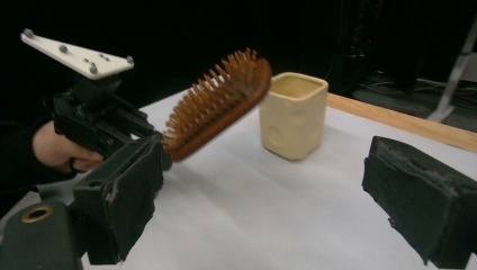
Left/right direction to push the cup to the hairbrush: left.
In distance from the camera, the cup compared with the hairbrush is farther.
